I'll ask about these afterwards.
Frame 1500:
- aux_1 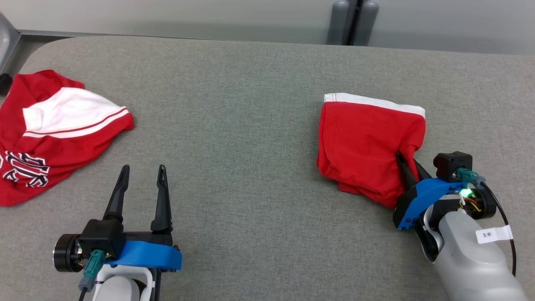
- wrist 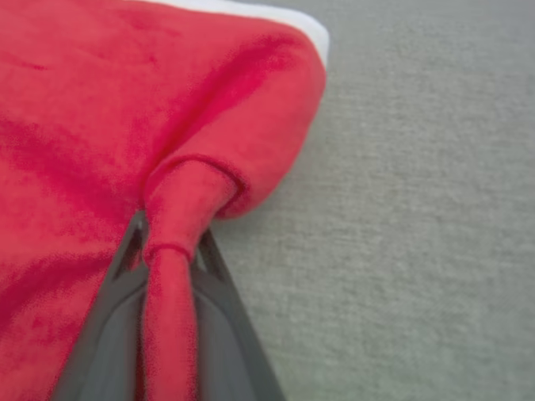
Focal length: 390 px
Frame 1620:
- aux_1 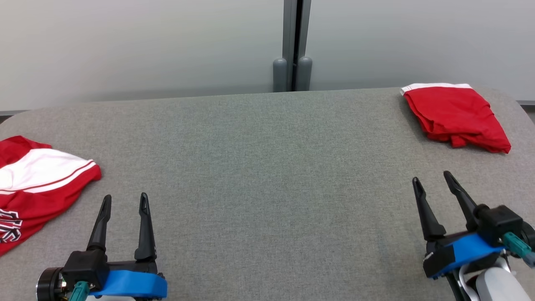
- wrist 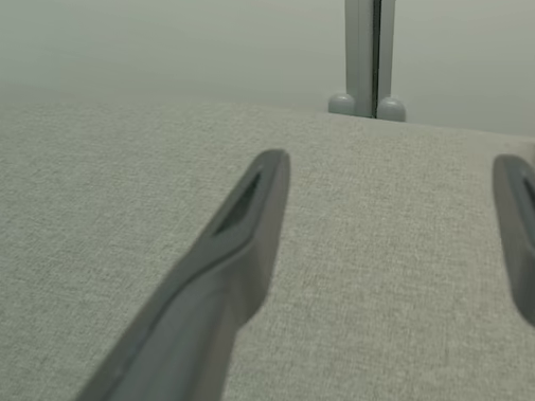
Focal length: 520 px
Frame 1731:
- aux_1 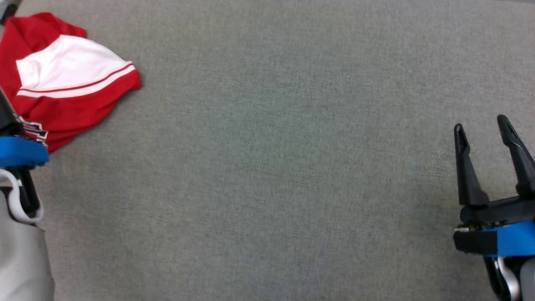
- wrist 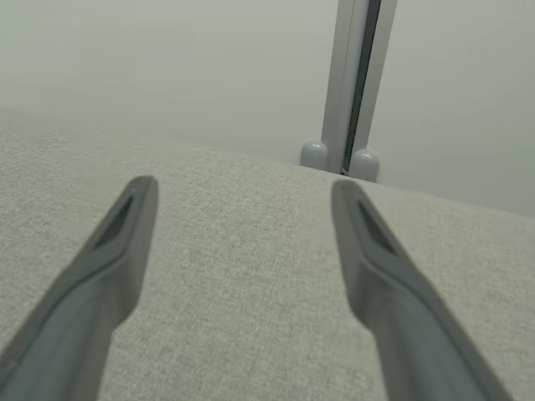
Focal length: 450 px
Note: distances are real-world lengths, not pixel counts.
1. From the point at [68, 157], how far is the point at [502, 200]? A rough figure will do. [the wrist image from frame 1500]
12 cm.
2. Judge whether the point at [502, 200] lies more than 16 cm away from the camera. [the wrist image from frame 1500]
Nope.
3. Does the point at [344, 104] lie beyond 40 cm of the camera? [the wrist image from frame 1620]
Yep.
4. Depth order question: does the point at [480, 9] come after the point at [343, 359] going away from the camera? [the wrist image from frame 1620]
Yep.
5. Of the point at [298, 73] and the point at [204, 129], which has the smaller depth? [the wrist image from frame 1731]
The point at [298, 73].
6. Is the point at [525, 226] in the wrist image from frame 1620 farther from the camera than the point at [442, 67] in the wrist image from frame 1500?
Nope.
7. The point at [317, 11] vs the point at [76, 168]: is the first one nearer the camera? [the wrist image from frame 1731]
Nope.
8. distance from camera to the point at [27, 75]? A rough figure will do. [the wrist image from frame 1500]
11 cm.
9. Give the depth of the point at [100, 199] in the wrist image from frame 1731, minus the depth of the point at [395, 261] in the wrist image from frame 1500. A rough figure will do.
16 cm.
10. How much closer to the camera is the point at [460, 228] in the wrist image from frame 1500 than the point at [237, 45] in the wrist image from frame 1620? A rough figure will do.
60 cm.
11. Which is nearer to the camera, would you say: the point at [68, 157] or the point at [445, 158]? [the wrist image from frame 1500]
The point at [68, 157].
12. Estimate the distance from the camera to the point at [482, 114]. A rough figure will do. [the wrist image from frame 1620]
64 cm.
